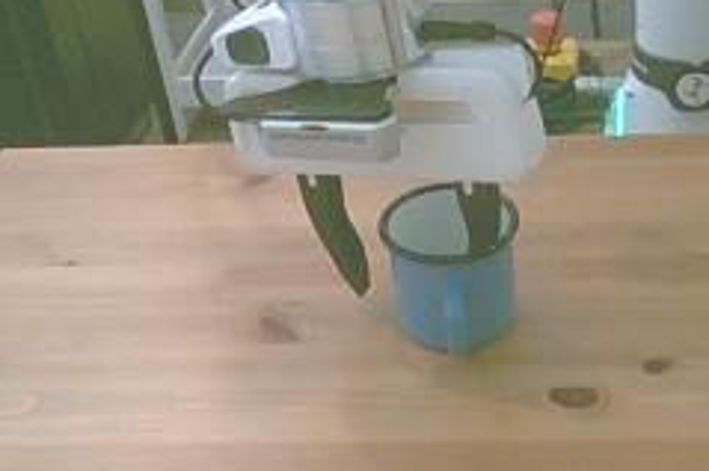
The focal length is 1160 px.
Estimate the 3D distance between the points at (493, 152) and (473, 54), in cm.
5.8
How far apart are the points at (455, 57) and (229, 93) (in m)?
0.150
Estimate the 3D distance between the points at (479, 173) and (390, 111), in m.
0.064
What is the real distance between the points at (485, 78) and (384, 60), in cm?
5.7
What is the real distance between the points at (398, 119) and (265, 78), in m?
0.084
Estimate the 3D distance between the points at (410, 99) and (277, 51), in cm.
8.1
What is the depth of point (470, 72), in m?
0.654
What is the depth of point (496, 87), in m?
0.654
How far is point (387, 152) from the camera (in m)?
0.704
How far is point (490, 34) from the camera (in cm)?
65.1
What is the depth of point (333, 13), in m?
0.633
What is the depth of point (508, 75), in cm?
66.0
